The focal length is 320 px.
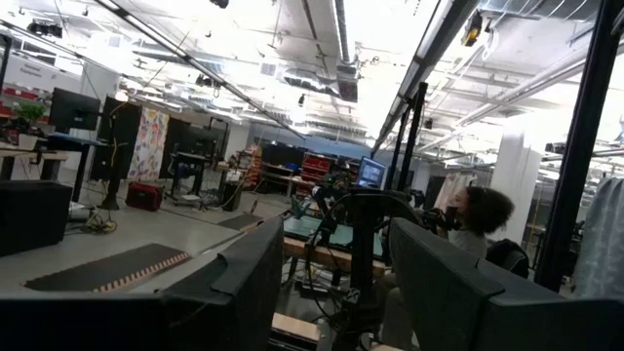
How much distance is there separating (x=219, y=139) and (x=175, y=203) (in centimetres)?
134.9

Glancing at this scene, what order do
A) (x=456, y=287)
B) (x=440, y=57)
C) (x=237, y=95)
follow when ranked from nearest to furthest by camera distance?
(x=456, y=287)
(x=440, y=57)
(x=237, y=95)

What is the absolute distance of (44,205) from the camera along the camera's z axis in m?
2.80

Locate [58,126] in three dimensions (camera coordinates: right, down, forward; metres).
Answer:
(-2.758, -0.557, 3.360)

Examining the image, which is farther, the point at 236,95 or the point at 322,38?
the point at 236,95

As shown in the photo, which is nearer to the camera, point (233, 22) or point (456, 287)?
point (456, 287)

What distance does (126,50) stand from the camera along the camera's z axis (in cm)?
506.1

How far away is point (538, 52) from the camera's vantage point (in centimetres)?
324.4

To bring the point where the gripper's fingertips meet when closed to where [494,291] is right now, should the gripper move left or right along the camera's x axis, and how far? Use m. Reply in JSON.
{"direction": "right", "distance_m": 0.025}

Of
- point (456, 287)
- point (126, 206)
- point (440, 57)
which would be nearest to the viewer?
point (456, 287)

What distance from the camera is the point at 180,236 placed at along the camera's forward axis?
13.181 feet

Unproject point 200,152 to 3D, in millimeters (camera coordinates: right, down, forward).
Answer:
(-2013, -450, 5586)

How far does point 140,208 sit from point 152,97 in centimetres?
195.1

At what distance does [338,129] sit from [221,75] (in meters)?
2.23

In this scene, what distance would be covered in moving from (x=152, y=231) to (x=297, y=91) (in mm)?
3267

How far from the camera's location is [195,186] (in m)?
5.68

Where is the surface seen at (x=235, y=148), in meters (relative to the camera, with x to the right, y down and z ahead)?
(-1.446, -0.540, 5.820)

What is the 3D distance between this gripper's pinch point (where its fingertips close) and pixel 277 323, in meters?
0.80

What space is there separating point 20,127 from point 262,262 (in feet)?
13.78

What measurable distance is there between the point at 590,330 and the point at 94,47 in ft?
21.45

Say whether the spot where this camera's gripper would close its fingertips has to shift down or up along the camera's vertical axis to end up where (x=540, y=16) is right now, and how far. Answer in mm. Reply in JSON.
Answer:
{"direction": "up", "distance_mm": 1123}

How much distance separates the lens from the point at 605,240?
7.900 ft

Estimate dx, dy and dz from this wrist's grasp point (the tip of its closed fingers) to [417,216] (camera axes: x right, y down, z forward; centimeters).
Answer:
(21.7, 6.6, 57.9)

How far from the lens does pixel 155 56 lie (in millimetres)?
5154

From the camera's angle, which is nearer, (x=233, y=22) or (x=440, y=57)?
(x=440, y=57)

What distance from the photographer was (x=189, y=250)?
3624 mm

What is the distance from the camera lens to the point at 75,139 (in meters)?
3.48
